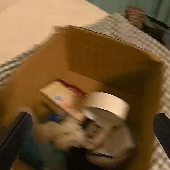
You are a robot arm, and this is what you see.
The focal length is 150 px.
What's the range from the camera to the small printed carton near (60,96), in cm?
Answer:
29.6 cm
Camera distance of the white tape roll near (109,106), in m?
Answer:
0.234 m
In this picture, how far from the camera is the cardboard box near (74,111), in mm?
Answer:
273 mm
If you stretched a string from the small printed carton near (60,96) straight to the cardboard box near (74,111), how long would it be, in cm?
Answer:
4.6 cm
